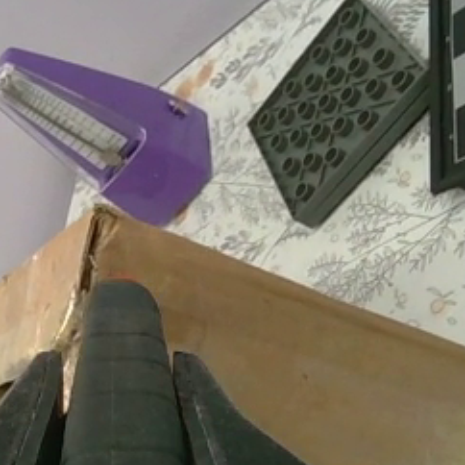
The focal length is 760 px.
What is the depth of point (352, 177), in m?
0.501
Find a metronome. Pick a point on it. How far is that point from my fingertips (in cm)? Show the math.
Where the fingertips would meet: pixel (122, 372), depth ~ 14.9 cm
Metronome: pixel (125, 133), depth ~ 67.6 cm
Forward = object depth - fingertip depth = 67.6 - 14.9 = 52.7 cm
Right of the fingertips ~ -0.2 cm
Down from the fingertips ~ -14.6 cm
Distance = sqrt(forward**2 + right**2 + down**2) = sqrt(52.7**2 + (-0.2)**2 + (-14.6)**2) = 54.7 cm
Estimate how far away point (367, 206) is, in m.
0.493
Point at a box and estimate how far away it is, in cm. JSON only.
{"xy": [400, 412], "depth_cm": 30.1}
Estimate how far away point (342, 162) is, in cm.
49.4
